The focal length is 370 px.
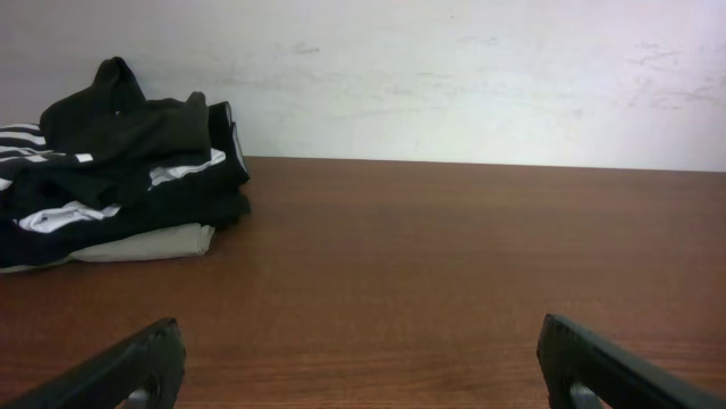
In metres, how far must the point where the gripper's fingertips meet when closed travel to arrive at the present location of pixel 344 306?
0.25

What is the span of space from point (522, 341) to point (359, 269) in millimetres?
166

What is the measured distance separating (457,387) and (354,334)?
0.09 metres

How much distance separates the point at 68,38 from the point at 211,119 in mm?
226

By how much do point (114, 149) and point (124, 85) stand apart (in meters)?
0.20

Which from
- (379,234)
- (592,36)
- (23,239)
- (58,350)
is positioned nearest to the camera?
(58,350)

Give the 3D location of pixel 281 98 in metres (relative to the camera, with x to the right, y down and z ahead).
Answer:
(-0.132, -0.171, 0.588)

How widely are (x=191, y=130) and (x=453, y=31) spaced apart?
399mm

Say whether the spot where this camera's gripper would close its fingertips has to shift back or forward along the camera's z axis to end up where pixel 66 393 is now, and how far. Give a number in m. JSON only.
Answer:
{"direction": "back", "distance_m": 0.036}

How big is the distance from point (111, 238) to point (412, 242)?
312 millimetres

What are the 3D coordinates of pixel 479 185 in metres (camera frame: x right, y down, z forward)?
(0.181, -0.031, 0.579)

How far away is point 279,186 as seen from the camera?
0.54 metres

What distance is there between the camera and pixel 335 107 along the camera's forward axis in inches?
23.61

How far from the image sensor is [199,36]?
53.7 centimetres

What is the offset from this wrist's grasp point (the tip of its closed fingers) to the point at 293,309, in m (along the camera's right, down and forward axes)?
(-0.063, 0.060, 0.236)

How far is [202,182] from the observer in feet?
1.36

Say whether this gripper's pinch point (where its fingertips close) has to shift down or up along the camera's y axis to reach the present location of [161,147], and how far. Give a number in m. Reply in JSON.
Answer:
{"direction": "up", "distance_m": 0.096}

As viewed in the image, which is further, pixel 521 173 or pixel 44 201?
pixel 521 173

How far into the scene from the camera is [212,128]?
54.8 cm

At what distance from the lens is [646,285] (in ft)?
1.28

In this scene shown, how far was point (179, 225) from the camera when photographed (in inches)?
14.75

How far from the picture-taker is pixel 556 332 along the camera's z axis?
88mm

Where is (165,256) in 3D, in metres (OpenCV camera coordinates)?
(-0.201, 0.051, 0.370)

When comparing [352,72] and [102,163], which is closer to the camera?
[102,163]

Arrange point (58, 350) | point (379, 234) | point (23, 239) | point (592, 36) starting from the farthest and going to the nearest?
point (592, 36) → point (379, 234) → point (23, 239) → point (58, 350)

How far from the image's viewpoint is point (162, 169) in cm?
40.2
